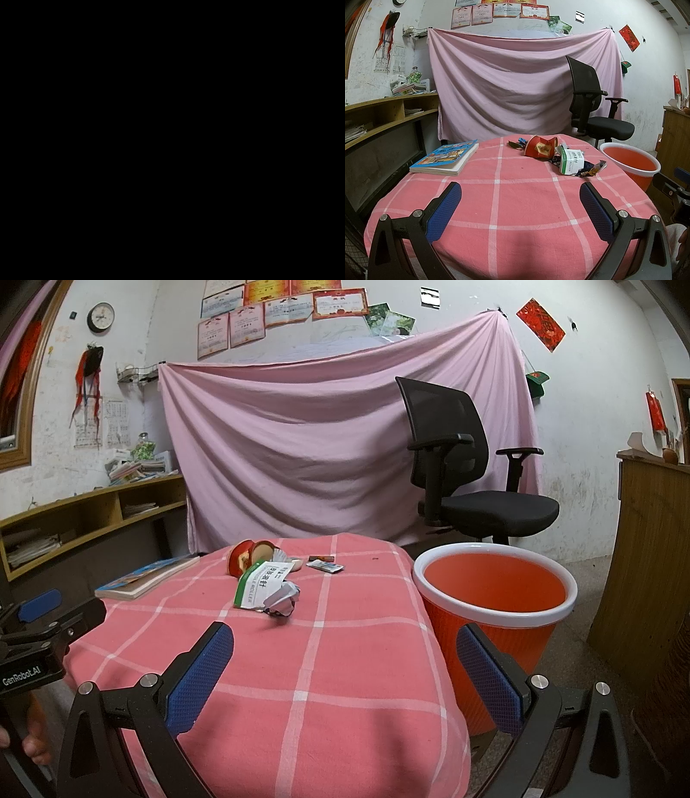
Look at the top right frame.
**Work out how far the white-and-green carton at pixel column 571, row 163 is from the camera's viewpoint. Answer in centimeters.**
About 25.9 centimeters

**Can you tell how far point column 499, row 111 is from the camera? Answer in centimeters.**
About 112.7 centimeters

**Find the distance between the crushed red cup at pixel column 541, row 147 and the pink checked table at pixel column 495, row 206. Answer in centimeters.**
About 18.8 centimeters

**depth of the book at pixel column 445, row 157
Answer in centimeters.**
About 31.7 centimeters

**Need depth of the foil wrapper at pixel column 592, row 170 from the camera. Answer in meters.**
About 0.239 meters

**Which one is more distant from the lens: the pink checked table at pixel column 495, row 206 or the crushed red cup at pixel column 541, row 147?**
The crushed red cup

